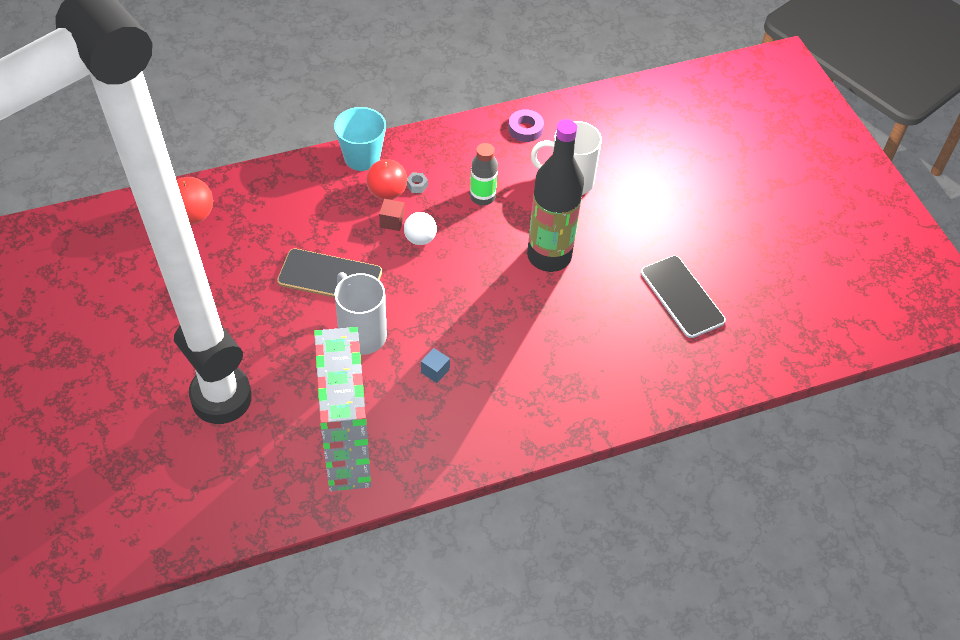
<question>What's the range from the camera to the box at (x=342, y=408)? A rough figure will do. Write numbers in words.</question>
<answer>One hundred sixty centimetres</answer>
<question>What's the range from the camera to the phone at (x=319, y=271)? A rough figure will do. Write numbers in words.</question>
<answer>One hundred ninety-seven centimetres</answer>
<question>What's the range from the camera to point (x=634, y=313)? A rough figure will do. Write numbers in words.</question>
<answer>One hundred ninety-six centimetres</answer>
